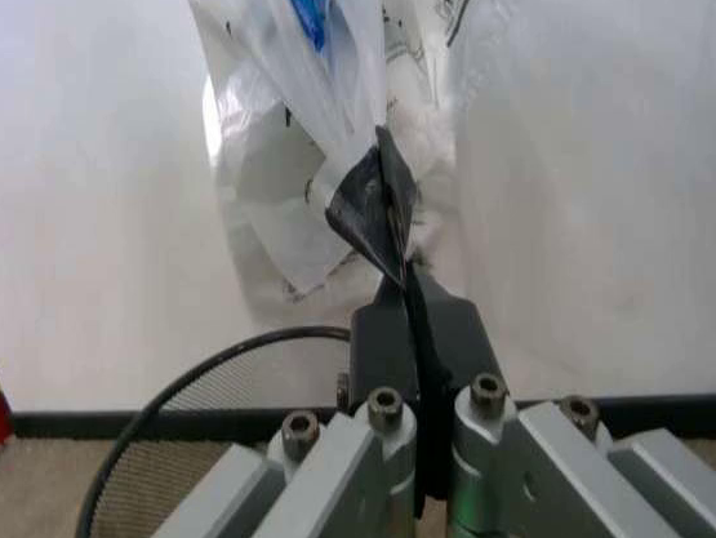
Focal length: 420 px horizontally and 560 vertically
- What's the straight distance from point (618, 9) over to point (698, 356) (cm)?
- 33.6 centimeters.
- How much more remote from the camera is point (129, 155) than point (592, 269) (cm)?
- 8.9 centimeters.
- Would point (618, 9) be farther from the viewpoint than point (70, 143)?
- No.
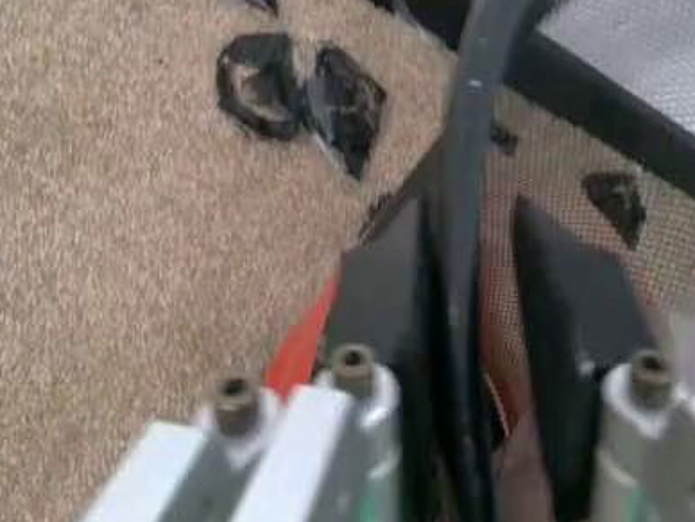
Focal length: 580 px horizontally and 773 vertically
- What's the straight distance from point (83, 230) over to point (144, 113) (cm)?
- 6.6 centimeters.
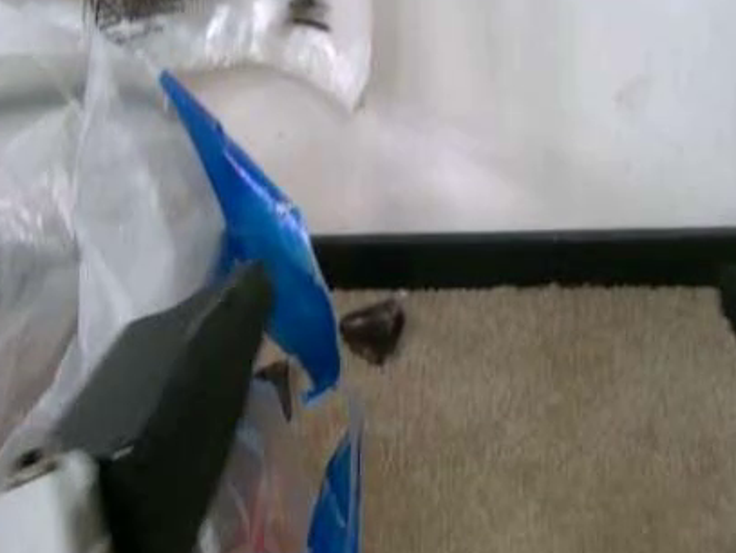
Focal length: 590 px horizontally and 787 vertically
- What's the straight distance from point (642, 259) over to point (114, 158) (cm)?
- 47.2 centimeters.
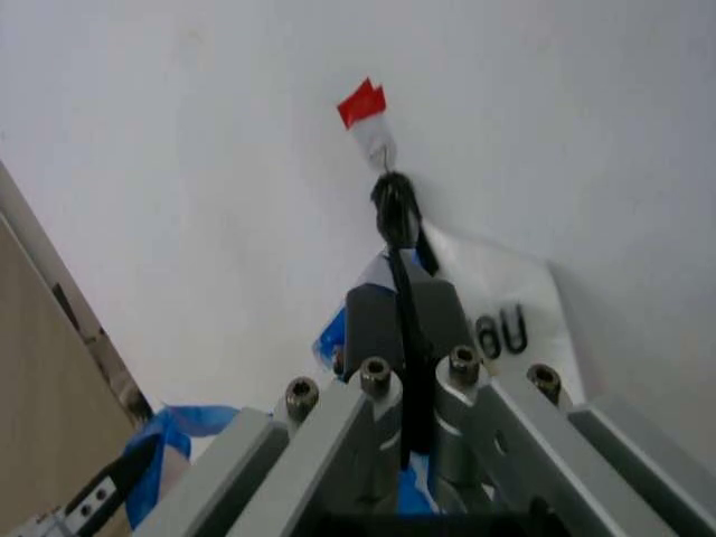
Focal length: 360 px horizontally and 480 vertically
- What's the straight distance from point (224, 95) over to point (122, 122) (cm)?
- 22.7 centimeters.
